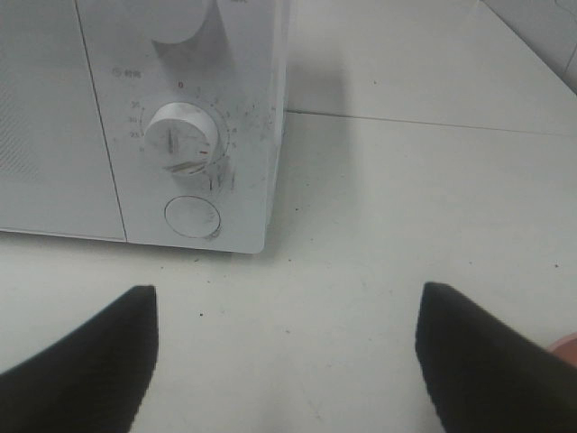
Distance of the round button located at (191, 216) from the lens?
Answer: Approximately 11.4 inches.
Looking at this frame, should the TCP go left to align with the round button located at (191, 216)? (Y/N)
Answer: Y.
